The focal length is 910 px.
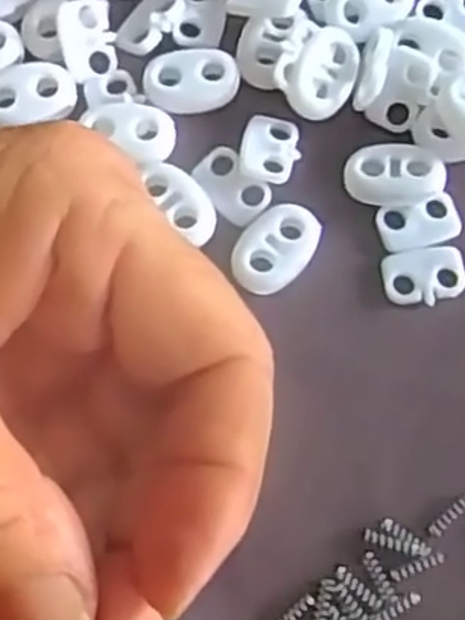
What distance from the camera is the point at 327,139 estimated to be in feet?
0.72

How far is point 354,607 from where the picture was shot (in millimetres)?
184

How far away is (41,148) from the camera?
148 mm

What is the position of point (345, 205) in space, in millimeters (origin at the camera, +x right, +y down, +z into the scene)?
(26, -24, 213)

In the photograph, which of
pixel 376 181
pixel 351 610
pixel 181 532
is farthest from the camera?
pixel 376 181

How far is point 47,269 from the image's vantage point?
14.8 cm

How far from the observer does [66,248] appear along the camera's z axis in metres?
0.15

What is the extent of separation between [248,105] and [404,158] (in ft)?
0.13

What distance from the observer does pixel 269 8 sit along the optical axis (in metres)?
0.22

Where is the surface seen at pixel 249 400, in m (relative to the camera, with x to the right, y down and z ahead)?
(0.003, 0.015, 0.148)

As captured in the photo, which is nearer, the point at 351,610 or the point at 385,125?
the point at 351,610

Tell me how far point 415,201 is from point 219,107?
0.05 meters

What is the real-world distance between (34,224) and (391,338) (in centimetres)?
9.2

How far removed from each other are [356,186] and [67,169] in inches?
3.25

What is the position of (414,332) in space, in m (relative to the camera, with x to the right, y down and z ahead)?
(0.041, 0.005, 0.205)

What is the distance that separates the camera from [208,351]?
14.9cm

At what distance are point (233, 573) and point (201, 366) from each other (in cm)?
6.0

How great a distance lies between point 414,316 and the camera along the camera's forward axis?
0.21 metres

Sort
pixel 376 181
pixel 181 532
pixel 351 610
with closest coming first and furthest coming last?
1. pixel 181 532
2. pixel 351 610
3. pixel 376 181

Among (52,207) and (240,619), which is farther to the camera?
(240,619)

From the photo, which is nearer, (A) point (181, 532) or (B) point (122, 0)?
(A) point (181, 532)

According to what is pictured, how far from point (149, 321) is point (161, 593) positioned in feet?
0.14

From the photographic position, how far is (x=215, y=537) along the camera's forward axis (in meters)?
0.14
